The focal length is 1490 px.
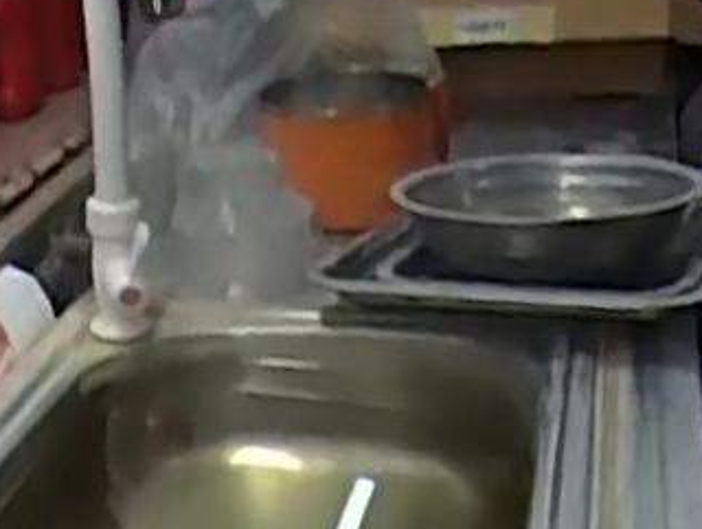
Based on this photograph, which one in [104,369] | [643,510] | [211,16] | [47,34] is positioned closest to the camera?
[643,510]

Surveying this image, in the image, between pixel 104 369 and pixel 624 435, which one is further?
pixel 104 369

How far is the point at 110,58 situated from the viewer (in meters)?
0.855

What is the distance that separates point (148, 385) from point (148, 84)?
0.244 m

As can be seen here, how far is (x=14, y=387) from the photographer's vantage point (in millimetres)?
934

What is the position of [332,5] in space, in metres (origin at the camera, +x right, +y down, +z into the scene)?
(-0.015, -0.198, 1.154)

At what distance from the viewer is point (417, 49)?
1.335 m

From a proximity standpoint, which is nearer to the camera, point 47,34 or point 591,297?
point 591,297

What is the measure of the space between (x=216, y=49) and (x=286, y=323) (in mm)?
261

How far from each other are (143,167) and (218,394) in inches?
6.24

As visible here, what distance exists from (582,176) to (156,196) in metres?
0.308

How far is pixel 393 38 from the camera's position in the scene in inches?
49.91

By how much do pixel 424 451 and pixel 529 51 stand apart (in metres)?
0.644

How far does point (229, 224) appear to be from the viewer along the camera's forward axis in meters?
1.006

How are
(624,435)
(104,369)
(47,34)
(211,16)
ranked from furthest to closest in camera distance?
(47,34)
(211,16)
(104,369)
(624,435)

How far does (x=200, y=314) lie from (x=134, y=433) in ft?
0.297

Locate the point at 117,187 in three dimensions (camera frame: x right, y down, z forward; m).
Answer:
(-0.144, -0.047, 0.914)

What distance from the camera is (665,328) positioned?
2.922 feet

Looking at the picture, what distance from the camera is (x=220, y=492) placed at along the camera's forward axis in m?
0.898

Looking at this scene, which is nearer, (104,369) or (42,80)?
(104,369)

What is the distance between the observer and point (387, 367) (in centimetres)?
97.1

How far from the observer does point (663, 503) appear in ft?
2.413

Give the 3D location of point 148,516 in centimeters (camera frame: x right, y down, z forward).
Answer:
(-12.0, 14.9, 87.0)
